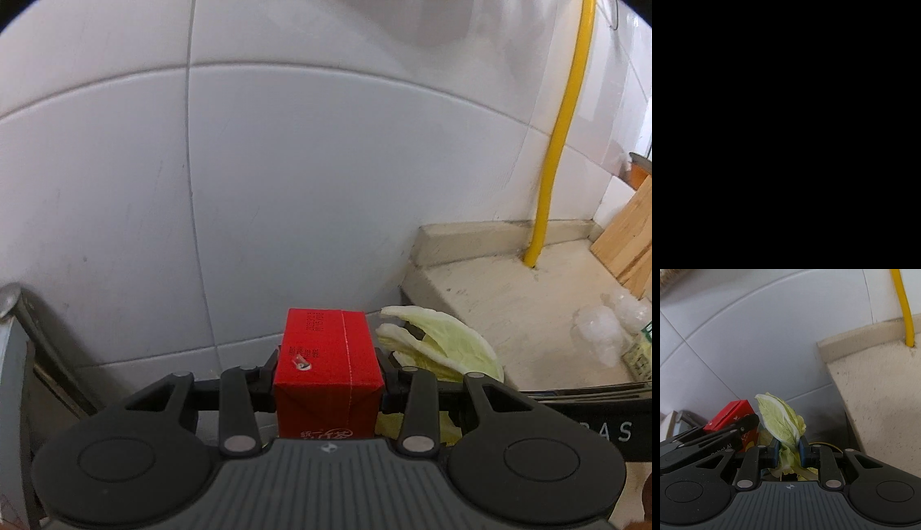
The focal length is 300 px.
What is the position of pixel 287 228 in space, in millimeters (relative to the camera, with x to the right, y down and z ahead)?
(-32, -42, 232)

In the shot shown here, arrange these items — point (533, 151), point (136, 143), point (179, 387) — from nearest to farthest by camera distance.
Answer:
1. point (179, 387)
2. point (136, 143)
3. point (533, 151)

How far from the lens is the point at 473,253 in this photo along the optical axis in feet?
1.073

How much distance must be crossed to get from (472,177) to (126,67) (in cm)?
30.7

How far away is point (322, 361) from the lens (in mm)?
107

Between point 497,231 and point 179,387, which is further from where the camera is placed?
point 497,231

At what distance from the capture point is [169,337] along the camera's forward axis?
0.833 feet

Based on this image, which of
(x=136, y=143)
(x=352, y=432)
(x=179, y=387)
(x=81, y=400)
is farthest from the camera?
(x=81, y=400)

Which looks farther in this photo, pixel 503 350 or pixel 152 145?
pixel 503 350

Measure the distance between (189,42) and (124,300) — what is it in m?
0.197

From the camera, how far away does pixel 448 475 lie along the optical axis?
50 mm

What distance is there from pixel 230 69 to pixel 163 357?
260mm

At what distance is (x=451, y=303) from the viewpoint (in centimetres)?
26.9

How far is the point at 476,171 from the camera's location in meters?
0.269

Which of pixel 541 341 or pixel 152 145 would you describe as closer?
pixel 152 145

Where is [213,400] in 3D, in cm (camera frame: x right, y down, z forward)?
(-3.7, 3.8, 8.9)

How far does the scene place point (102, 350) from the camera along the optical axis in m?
0.228

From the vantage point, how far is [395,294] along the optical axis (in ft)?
1.132

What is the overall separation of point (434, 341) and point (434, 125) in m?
0.176

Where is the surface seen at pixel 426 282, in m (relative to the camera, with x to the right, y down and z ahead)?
(0.100, 0.000, 0.294)

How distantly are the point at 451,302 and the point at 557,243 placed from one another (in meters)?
0.358

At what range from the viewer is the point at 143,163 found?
15.4 centimetres

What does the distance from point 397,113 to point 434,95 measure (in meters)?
0.037
